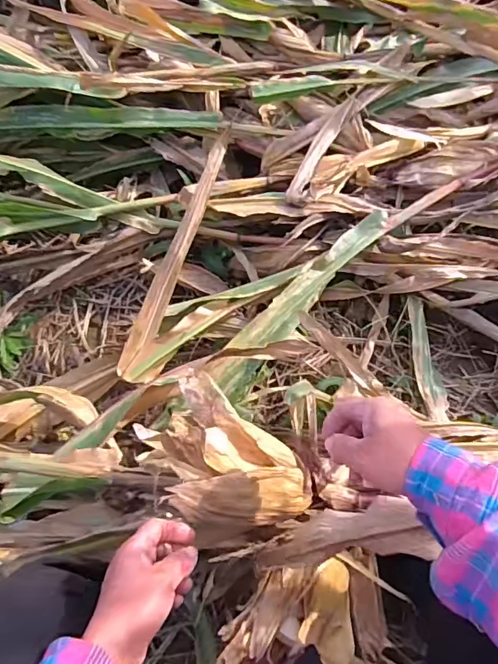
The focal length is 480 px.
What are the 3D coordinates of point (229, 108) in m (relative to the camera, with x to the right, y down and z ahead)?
(-0.039, -0.454, 0.944)

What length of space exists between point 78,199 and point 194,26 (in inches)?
17.58

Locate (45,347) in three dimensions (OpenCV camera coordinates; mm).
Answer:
(-374, 26, 920)

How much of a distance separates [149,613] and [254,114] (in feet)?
2.785

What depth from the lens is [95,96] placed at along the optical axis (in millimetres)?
859

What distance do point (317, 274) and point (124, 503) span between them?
1.424ft

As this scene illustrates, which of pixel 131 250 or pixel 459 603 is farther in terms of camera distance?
pixel 131 250

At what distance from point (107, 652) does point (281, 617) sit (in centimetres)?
19.1

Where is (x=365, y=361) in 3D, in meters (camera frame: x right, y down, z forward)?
(0.211, 0.052, 0.855)

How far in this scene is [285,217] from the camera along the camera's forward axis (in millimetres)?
806

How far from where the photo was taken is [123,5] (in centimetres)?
91.7

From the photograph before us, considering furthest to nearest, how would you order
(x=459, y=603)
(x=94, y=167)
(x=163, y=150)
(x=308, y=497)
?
(x=94, y=167) → (x=163, y=150) → (x=308, y=497) → (x=459, y=603)

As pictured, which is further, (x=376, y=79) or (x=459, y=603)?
(x=376, y=79)

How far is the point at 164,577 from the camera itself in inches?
16.12

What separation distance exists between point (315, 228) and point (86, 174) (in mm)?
516

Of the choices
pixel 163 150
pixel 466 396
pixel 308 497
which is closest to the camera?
pixel 308 497

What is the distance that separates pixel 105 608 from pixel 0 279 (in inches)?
29.53

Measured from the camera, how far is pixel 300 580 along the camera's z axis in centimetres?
52.6

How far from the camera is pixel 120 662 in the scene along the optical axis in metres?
0.373

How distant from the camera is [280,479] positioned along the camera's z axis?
0.529 metres

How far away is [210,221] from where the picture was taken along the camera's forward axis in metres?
0.865

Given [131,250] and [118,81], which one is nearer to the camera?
[118,81]

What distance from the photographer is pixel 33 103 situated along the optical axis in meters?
0.881
